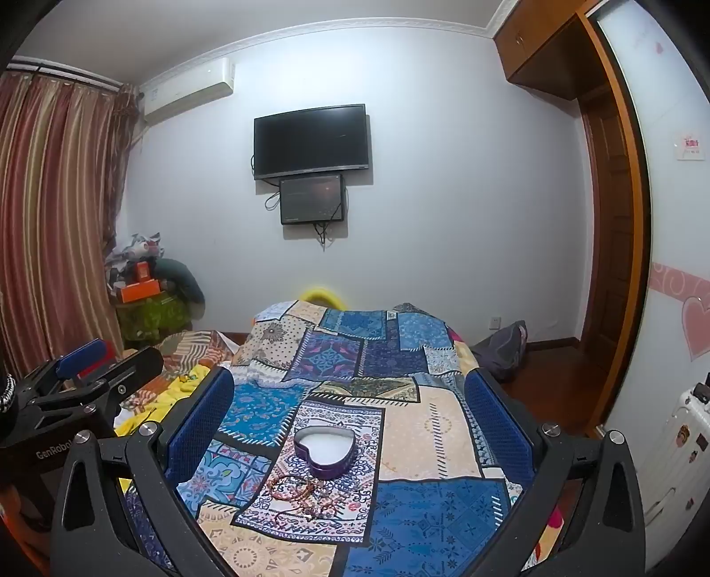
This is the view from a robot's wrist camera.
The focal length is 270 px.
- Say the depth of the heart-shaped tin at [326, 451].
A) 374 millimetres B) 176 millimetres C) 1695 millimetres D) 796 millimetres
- A
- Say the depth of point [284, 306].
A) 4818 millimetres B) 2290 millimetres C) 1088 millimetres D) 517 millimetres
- C
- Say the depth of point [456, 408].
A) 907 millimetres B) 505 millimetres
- B
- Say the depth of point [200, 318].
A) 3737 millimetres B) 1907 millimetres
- B
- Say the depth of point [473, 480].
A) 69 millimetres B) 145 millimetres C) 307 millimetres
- C
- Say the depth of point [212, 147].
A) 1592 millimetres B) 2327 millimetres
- A
